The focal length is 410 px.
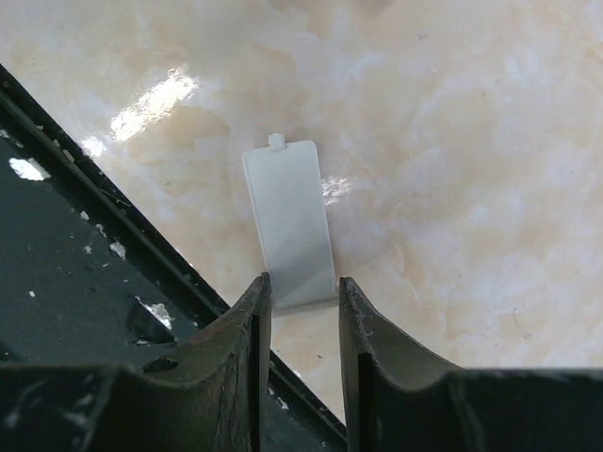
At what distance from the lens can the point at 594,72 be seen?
14.3 cm

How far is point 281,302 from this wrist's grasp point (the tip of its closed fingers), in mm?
13

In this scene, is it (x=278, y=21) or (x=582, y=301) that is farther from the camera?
(x=582, y=301)

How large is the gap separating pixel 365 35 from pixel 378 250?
2.97 inches

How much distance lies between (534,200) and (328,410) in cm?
12.6

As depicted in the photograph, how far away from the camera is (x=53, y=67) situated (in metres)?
0.119

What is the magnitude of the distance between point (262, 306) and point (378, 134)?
0.232 feet

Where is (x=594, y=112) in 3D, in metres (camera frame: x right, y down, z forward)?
(0.111, -0.043, 0.149)

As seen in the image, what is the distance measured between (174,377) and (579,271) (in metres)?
0.182

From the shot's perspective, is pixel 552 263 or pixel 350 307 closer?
pixel 350 307

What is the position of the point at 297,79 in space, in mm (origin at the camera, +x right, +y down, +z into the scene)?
(-1, -46, 129)

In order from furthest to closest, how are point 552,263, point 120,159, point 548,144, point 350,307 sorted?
point 552,263 > point 548,144 > point 120,159 > point 350,307

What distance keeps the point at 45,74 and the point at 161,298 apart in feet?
0.259

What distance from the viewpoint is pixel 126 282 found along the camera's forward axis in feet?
0.471

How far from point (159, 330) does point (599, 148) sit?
0.183m

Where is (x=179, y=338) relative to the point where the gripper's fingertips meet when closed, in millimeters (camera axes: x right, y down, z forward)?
(-48, 21, 6)

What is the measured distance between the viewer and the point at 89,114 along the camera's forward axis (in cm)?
12.4

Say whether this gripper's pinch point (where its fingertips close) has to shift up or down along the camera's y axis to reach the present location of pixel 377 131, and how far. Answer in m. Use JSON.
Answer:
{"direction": "up", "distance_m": 0.054}

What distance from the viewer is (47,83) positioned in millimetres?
120

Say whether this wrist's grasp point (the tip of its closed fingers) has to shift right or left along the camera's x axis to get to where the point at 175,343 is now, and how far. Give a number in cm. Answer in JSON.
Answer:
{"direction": "left", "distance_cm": 4.9}

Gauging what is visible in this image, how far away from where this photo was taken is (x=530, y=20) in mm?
133

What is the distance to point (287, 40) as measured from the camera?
125 mm

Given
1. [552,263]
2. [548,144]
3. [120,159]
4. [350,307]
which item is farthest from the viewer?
[552,263]

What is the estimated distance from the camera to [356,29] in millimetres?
126

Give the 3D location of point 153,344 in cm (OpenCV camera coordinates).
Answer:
(-5.5, 4.4, 15.3)

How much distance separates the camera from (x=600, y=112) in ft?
0.489
